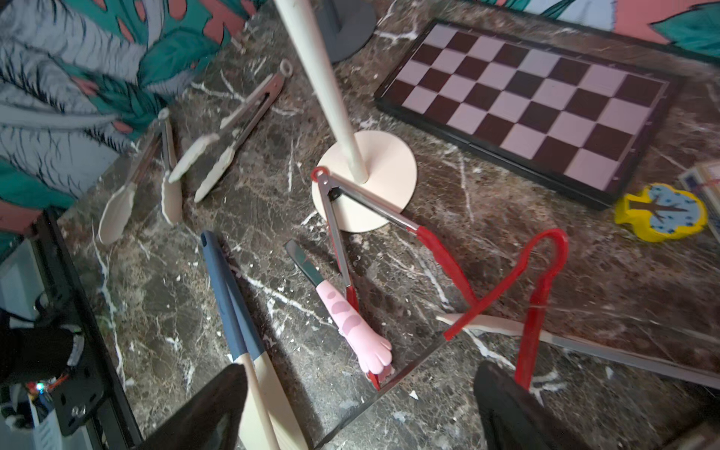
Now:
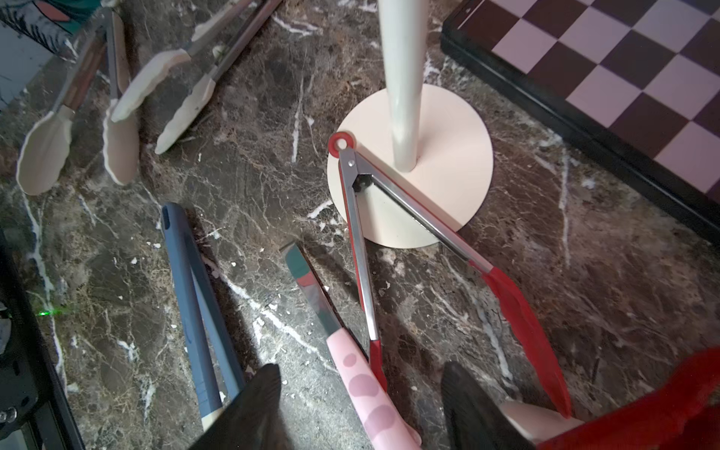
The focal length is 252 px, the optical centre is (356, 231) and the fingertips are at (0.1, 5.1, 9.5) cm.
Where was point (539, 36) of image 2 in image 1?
[427, 93]
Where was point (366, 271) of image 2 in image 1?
[342, 249]
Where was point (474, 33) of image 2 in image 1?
[391, 97]
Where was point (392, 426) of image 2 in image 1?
[360, 324]
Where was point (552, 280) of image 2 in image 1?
[464, 232]
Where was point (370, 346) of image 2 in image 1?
[346, 290]
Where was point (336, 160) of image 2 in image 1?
[316, 184]
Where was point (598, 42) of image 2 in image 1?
[460, 91]
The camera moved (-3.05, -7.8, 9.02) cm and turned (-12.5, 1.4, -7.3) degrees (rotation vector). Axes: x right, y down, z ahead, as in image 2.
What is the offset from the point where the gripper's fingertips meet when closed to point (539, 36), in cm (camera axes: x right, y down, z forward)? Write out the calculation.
Match in image 1: (427, 93)
Lens distortion: small
Without the rotation = (427, 93) rotated by (12.5, -1.4, 7.3) degrees = (454, 24)
Disparity in x = 454 − 539 = -85 px
Pixels from centre = 454 − 356 = 98 px
Depth = (focal length × move right − pixels from centre × move ahead) ÷ disparity = (252 × (-3.05) − 98 × 9.02) ÷ (-85) = (-768.6 − 883.96) ÷ (-85) = -1652.56 ÷ (-85) = 19.4 cm
Right of the camera ≈ 14.1 cm
Down from the camera ≈ -14.0 cm
Offset = (right, down, depth) − fingertips = (14.1, -14.0, 19.4) − (0.1, 5.1, 9.5) = (14.0, -19.1, 9.9) cm
Would the fingertips close on that exact spot? no
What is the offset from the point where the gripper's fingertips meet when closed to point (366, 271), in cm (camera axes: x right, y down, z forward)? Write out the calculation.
Match in image 1: (342, 249)
Lens distortion: small
Without the rotation = (342, 249) rotated by (12.5, -1.4, 7.3) degrees = (337, 191)
Disparity in y = 191 − 271 = -80 px
Pixels from centre = 191 − 231 = -40 px
Depth = (focal length × move down − pixels from centre × move ahead) ÷ disparity = (252 × (-7.8) − (-40) × 9.02) ÷ (-80) = (-1965.6 − (-360.8)) ÷ (-80) = -1604.8 ÷ (-80) = 20.1 cm
Right of the camera ≈ 0.8 cm
Down from the camera ≈ 3.0 cm
Offset = (right, down, depth) − fingertips = (0.8, 3.0, 20.1) − (0.1, 5.1, 9.5) = (0.7, -2.1, 10.6) cm
Would the fingertips close on that exact spot? no
